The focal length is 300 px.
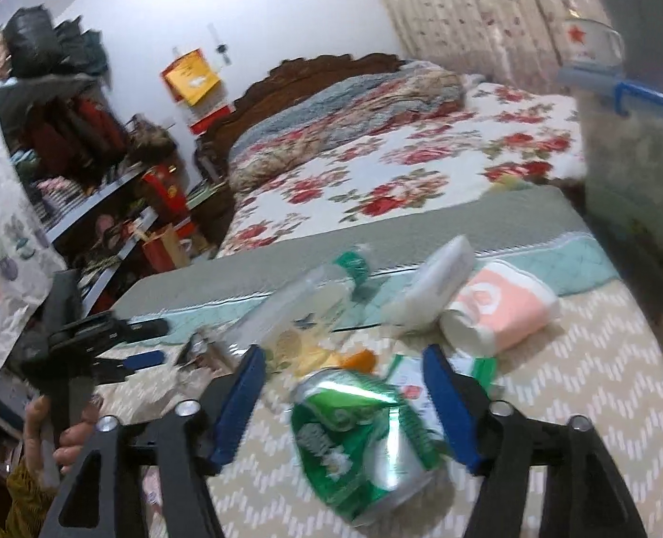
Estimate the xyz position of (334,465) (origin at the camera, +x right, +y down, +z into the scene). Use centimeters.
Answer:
(0.1, 12.1, 15.3)

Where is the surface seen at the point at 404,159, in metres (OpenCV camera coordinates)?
(0.231, -0.355, 0.883)

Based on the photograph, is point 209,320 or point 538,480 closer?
point 538,480

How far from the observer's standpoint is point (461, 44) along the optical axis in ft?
3.93

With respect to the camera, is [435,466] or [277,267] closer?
[435,466]

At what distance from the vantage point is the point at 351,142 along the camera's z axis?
52.61 inches

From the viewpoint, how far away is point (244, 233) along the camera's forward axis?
88.1cm

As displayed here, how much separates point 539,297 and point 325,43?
2.42 meters

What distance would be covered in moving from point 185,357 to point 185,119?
2.34m

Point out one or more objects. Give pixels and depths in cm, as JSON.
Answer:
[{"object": "crushed green can", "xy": [367, 441], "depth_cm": 14.7}, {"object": "green-capped bottle", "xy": [314, 288], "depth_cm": 27.9}, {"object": "pink-and-white tissue pack", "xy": [501, 312], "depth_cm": 19.6}]

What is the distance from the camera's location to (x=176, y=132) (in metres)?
1.97

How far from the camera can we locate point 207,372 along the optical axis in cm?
25.7

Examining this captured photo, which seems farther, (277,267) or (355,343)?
(277,267)

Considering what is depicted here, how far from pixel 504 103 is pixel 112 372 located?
151.0 cm

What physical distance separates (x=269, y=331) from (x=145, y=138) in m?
2.19

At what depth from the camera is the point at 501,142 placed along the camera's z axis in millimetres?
710

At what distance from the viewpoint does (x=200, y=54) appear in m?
1.67

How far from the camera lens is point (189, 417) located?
0.223ft
